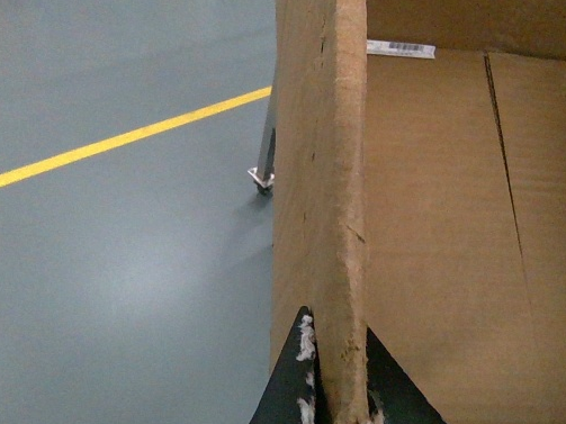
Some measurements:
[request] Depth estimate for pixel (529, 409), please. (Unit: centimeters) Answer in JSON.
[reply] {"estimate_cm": 24.0}
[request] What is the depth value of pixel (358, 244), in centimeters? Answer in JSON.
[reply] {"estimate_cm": 7.2}
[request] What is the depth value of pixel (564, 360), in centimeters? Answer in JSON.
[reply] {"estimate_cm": 25.2}
